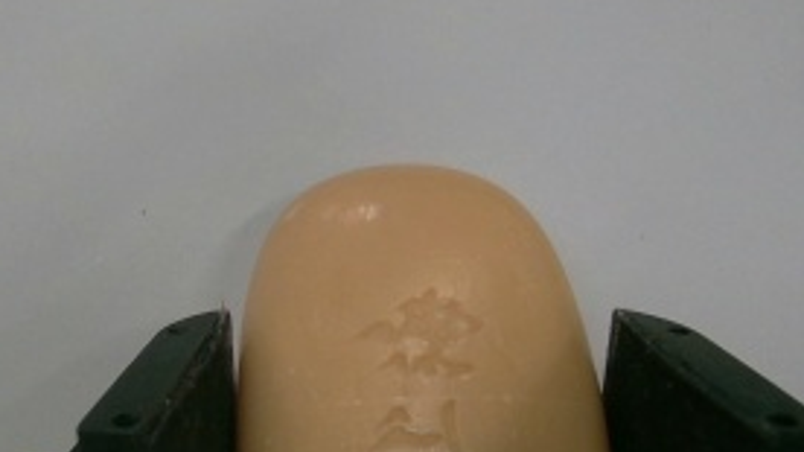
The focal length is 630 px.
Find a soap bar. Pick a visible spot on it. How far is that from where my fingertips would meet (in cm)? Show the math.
Where the fingertips would meet: pixel (406, 360), depth: about 11.4 cm
Soap bar: pixel (423, 450), depth: about 7.6 cm
Ahead = object depth - fingertip depth = 7.6 - 11.4 = -3.8 cm
Right of the fingertips: about -0.1 cm
Down from the fingertips: about 0.8 cm
Distance = sqrt(ahead^2 + right^2 + down^2) = sqrt((-3.8)^2 + (-0.1)^2 + 0.8^2) = 3.9 cm
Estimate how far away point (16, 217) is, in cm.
13.0
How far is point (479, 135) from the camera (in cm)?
14.1
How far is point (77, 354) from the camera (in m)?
0.12
